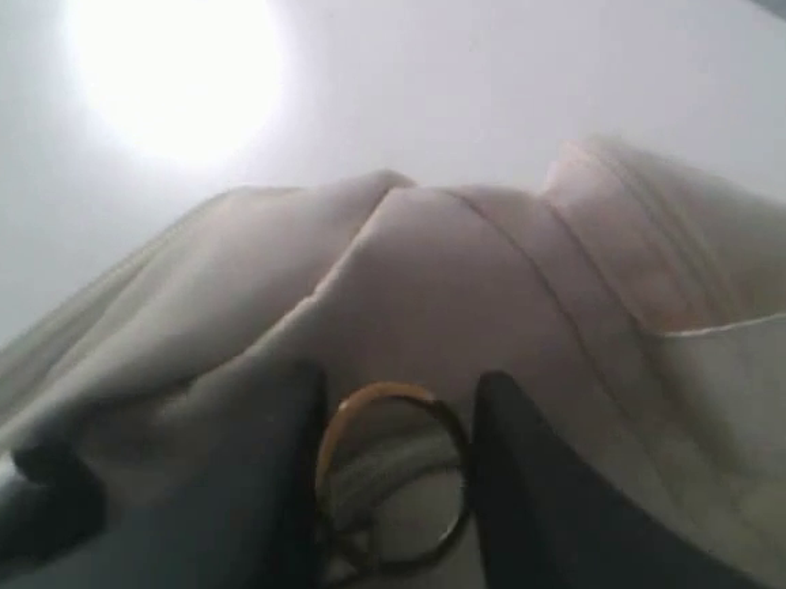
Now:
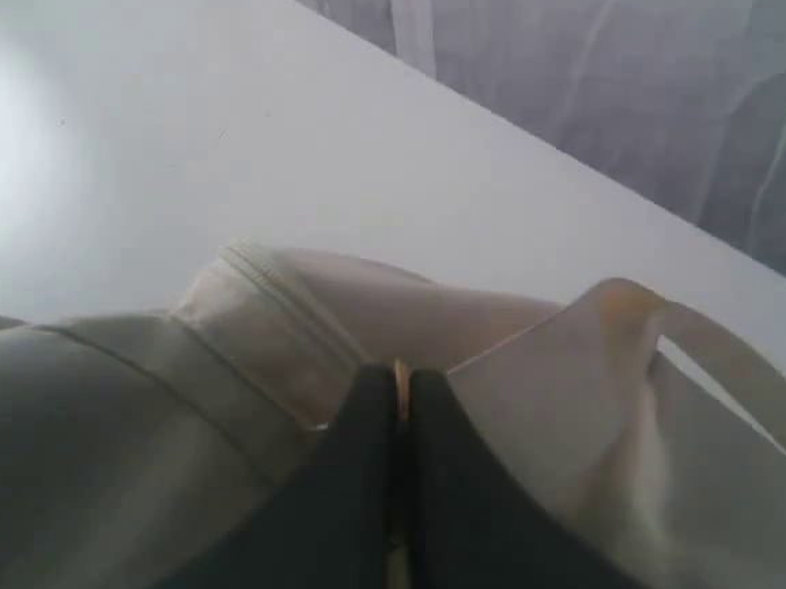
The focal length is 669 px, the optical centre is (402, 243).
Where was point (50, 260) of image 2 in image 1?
[318, 161]
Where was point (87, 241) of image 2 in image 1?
[349, 146]
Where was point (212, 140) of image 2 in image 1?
[463, 53]
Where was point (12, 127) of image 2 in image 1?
[282, 36]
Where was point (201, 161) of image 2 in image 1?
[453, 73]
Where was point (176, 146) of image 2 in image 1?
[428, 58]
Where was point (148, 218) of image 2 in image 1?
[403, 127]
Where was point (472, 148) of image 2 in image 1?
[750, 67]
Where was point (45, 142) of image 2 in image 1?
[310, 51]
